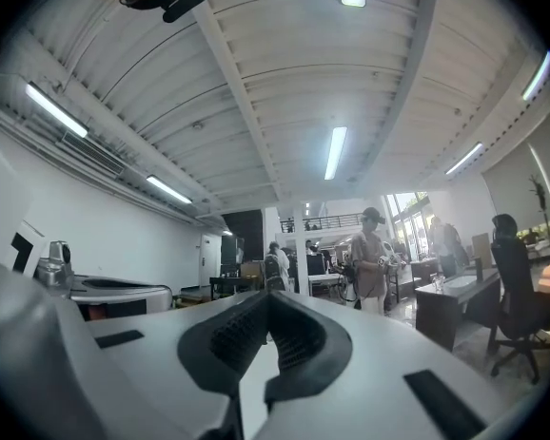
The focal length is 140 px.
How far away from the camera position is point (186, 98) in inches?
45.40

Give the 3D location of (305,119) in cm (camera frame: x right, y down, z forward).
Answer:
(40.3, -130.4, 161.3)

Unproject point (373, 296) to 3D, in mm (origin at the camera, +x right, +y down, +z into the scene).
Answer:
(971, 758, 1154)

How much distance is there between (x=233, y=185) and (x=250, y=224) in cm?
165.2

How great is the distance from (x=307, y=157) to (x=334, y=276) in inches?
95.83

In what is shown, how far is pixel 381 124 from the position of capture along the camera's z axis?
62.48 inches

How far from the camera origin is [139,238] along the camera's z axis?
2.542m

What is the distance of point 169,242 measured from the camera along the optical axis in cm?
343.2

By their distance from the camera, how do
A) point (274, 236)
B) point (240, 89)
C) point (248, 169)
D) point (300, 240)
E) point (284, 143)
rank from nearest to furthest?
point (240, 89), point (284, 143), point (248, 169), point (300, 240), point (274, 236)

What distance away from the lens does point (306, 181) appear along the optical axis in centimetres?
308.7

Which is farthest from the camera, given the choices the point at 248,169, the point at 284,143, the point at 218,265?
the point at 218,265

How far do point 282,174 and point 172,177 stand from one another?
2195 mm

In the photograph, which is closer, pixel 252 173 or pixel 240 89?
pixel 240 89

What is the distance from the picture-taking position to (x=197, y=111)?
53.28 inches

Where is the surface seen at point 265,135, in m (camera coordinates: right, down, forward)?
(-0.138, -1.197, 1.850)

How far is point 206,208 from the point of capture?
388.2cm

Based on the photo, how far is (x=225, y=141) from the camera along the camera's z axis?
188.2 cm

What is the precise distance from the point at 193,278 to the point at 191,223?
1.827m

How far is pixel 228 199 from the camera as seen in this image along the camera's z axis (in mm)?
3698

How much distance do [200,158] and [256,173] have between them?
1062mm

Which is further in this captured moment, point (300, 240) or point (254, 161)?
point (300, 240)

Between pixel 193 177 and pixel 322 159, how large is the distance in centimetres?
248.8

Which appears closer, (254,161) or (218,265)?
(254,161)
